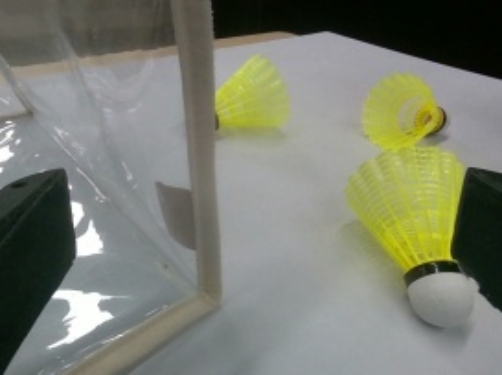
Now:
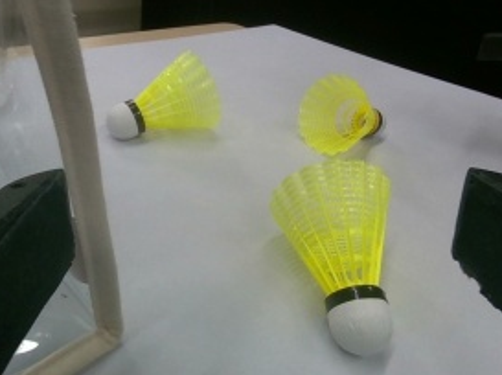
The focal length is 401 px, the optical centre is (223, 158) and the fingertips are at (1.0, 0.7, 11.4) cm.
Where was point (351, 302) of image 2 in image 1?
[431, 276]
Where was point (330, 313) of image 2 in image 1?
[410, 287]
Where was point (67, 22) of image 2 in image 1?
[207, 18]
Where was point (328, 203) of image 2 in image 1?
[405, 185]
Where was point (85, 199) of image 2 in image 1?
[201, 176]
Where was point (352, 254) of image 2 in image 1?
[430, 233]
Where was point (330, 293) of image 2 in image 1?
[408, 269]
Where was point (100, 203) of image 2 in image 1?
[212, 180]
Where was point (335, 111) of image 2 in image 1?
[398, 110]
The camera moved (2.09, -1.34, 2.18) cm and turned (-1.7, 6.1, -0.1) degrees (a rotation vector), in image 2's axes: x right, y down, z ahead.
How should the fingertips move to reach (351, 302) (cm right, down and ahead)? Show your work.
Same point in image 1: (431, 276)
Lens distortion: small
Corrected for the turn = (431, 276) rotated by (1.7, -6.1, 0.1) degrees = (378, 258)
Shift in y = 258 - 302 = -44 px
Pixels from centre = 258 - 158 = 100 px
Depth = (focal length * move down - pixels from centre * move ahead) / shift = (401 * (-1.34) - 100 * 2.18) / (-44) = (-537.34 - 218) / (-44) = -755.34 / (-44) = 17.2 cm
Right of the camera = (x - centre x) * depth / focal length = (351 - 223) * 17.2 / 401 = 5.5 cm
Down from the camera = (y - centre y) * depth / focal length = (302 - 158) * 17.2 / 401 = 6.2 cm
Offset = (right, down, depth) - fingertips = (5.5, 6.2, 17.2) - (1.0, 0.7, 11.4) = (4.5, 5.5, 5.8) cm
Would closing now pinch that exact spot? no
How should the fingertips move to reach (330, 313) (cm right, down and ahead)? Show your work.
Same point in image 1: (410, 287)
Lens distortion: small
Corrected for the turn = (410, 287) rotated by (1.7, -6.1, 0.1) degrees = (359, 269)
Shift in y = 269 - 313 = -44 px
Pixels from centre = 269 - 158 = 111 px
Depth = (focal length * move down - pixels from centre * move ahead) / shift = (401 * (-1.34) - 111 * 2.18) / (-44) = (-537.34 - 241.98) / (-44) = -779.32 / (-44) = 17.7 cm
Right of the camera = (x - centre x) * depth / focal length = (330 - 223) * 17.7 / 401 = 4.7 cm
Down from the camera = (y - centre y) * depth / focal length = (313 - 158) * 17.7 / 401 = 6.8 cm
Offset = (right, down, depth) - fingertips = (4.7, 6.8, 17.7) - (1.0, 0.7, 11.4) = (3.7, 6.1, 6.3) cm
Would closing now pinch that exact spot? no
